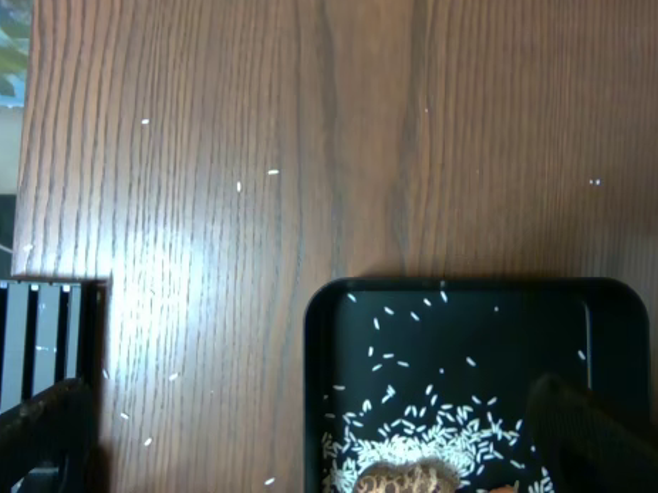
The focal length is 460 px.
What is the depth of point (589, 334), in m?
0.28
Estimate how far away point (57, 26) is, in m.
0.31
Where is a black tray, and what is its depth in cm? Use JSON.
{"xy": [522, 324], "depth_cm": 28.6}
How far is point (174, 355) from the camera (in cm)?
29.6
